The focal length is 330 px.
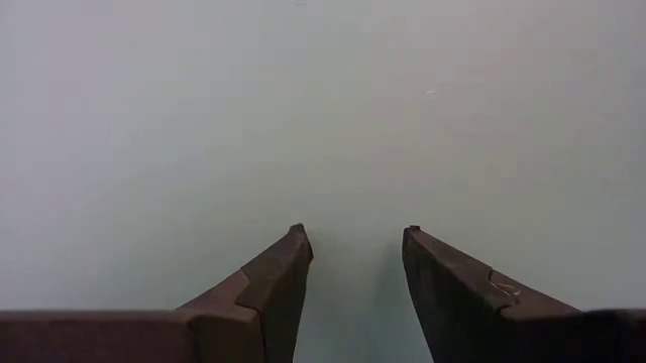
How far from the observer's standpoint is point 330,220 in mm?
115

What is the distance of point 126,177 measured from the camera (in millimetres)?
107

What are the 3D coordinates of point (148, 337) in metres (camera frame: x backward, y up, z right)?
(-0.035, -0.016, -0.019)

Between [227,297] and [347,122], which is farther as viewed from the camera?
[347,122]

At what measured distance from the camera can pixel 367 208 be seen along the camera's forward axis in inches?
4.64

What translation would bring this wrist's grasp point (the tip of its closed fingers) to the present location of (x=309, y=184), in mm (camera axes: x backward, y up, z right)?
(-7, 19, -16)

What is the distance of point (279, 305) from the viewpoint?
69 mm

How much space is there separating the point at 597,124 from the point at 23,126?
222 mm

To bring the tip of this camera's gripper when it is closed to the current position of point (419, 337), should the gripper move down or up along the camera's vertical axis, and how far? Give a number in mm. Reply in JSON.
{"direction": "down", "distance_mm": 33}

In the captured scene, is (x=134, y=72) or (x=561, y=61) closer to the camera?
(x=134, y=72)

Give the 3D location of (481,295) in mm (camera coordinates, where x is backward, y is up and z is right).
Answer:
(-62, -21, 30)

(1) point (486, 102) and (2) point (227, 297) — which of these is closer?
(2) point (227, 297)

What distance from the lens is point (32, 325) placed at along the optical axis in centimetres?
3.5

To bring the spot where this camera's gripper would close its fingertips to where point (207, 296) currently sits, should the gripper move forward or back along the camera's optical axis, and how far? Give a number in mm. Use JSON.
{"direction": "back", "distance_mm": 47}

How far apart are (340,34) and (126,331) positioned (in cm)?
12.7

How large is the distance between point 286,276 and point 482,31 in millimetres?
138

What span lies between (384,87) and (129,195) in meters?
0.100

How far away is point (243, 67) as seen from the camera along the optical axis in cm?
12.2

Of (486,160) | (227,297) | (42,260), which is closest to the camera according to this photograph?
(227,297)

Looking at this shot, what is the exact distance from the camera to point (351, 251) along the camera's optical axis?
11.4 centimetres

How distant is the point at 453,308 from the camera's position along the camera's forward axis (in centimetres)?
7.2

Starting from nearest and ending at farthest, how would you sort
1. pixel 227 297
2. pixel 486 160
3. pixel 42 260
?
pixel 227 297 < pixel 42 260 < pixel 486 160

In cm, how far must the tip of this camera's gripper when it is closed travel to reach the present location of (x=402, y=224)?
2.0

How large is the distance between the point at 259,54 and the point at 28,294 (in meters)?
0.107

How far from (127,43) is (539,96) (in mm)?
167

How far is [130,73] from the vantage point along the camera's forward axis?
0.377 feet

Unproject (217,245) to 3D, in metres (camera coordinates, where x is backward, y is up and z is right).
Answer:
(-0.107, -0.020, -0.036)
